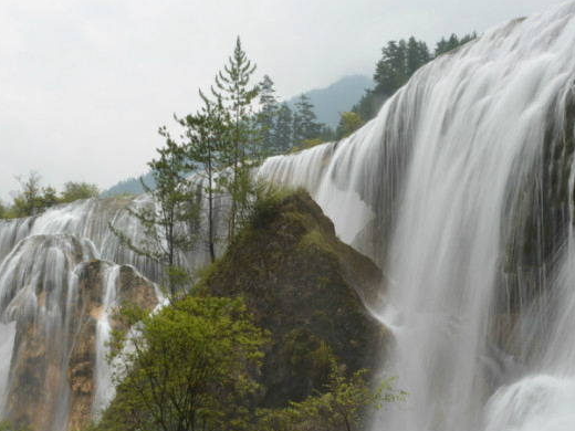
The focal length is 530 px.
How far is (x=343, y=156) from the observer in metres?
24.9

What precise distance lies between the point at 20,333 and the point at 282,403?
15.4m

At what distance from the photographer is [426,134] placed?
18813 millimetres

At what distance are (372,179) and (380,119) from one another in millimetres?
2730

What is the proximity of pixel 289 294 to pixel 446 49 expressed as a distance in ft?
202

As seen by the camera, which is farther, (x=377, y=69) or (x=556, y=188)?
(x=377, y=69)

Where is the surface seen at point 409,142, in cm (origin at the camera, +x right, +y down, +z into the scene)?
(457, -274, 1994)

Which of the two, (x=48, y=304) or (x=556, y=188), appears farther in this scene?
(x=48, y=304)

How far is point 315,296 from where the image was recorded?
1426 cm

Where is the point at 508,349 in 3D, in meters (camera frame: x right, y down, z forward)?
(5.19, 3.16, 12.33)

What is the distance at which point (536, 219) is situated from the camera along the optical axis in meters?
12.6

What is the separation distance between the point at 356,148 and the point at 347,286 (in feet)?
35.5

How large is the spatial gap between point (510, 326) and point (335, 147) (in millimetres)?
17083

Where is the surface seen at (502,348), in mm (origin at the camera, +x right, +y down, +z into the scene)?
(5139, 3185, 12516)

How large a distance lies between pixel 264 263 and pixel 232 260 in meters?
1.41

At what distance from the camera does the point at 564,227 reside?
1186 cm

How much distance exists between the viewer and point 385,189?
2070cm

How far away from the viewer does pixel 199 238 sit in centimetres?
2629

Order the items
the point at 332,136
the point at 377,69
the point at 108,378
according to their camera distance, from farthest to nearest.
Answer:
the point at 332,136 → the point at 377,69 → the point at 108,378

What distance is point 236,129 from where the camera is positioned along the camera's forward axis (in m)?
22.5

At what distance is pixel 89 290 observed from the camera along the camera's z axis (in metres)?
24.1

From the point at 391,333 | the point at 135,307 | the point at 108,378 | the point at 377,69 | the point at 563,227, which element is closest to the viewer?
the point at 135,307

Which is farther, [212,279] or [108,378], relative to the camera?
[108,378]
